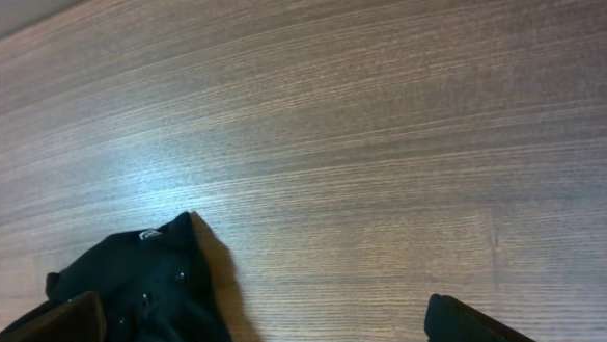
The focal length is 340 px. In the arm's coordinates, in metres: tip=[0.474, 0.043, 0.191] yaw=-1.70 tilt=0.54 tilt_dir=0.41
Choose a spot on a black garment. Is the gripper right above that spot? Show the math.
Black garment: at (144, 268)
Going straight down, the gripper lands at: (343, 235)
Offset right in the image ≈ -0.180 m
Offset up in the image ≈ -0.035 m
Image right, in the arm's axes = (cos(yaw), sin(yaw)) = (cos(-1.70), sin(-1.70)) = (-0.129, -0.992)
Image up, in the arm's axes = (-sin(yaw), cos(yaw)) = (0.992, -0.129)
Move = offset right × image right + offset up × image up = -0.180 × (-0.129, -0.992) + (-0.035) × (0.992, -0.129) = (-0.011, 0.183) m
New position = tip + move = (0.474, 0.043) + (-0.011, 0.183) = (0.463, 0.226) m
Length of the move = √((-0.011)² + 0.183²) = 0.183 m
Lined up (within 0.02 m)? 0.183 ≥ 0.02, so no
